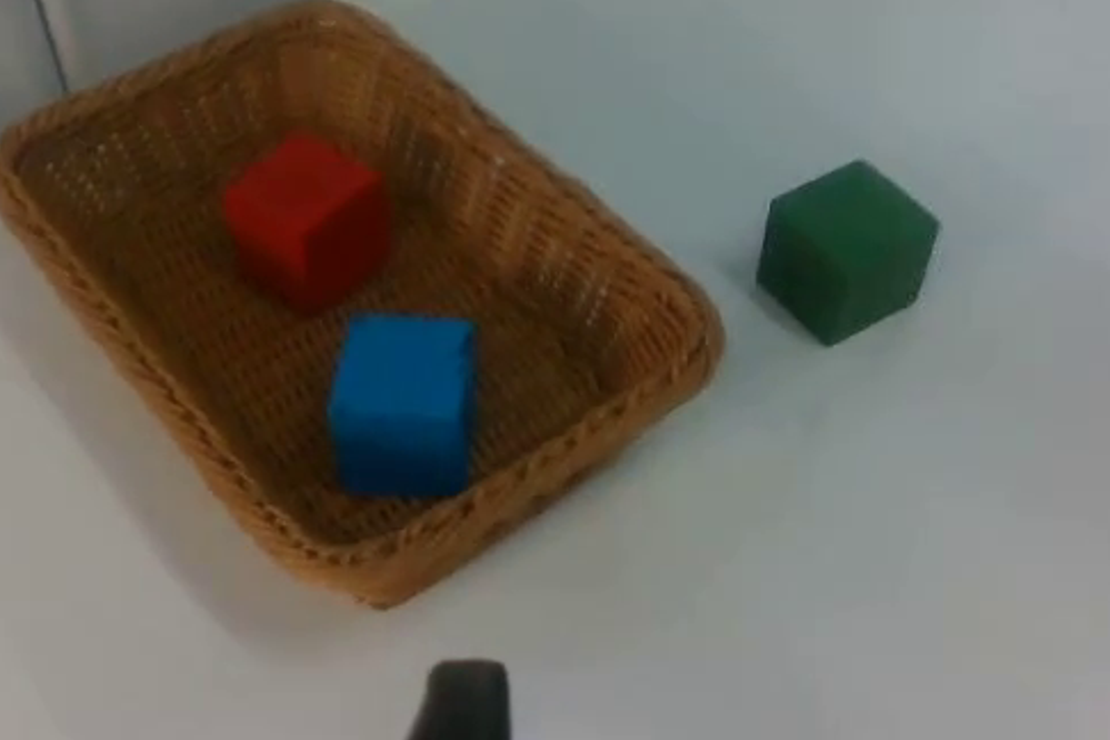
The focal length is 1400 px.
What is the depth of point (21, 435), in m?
0.59
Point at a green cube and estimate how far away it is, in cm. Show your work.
Position in the image: (848, 250)
Endpoints: (786, 312), (900, 188)
Span in pixels = √((900 − 786)² + (312 − 188)²) = 168 px
Real span ≈ 7.0 cm
Depth = focal length × real span ÷ span in pixels = 1400 × 7.0 ÷ 168 = 58.3 cm
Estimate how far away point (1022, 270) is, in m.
0.63
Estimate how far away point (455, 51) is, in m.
0.75
